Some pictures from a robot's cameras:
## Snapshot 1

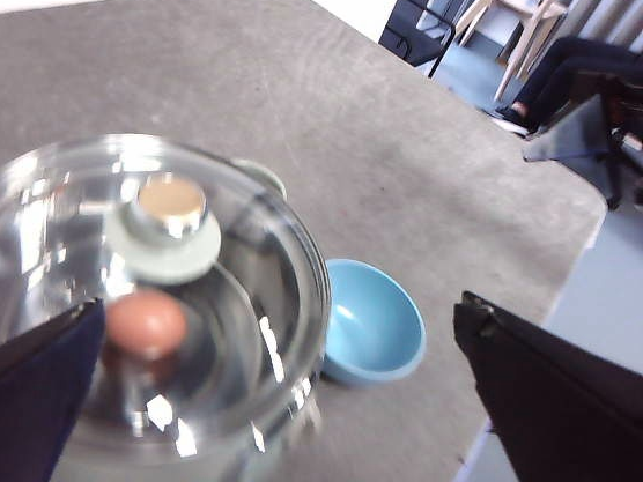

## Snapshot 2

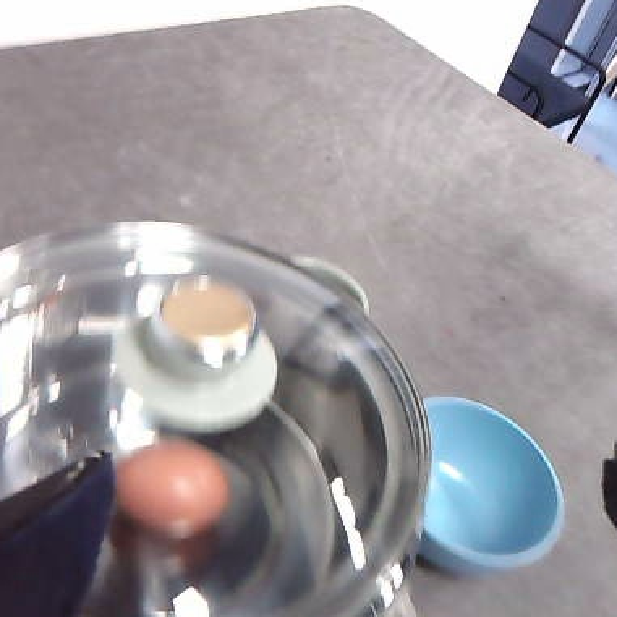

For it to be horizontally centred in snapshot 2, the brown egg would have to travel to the right.
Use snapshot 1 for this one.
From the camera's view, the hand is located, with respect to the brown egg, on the right.
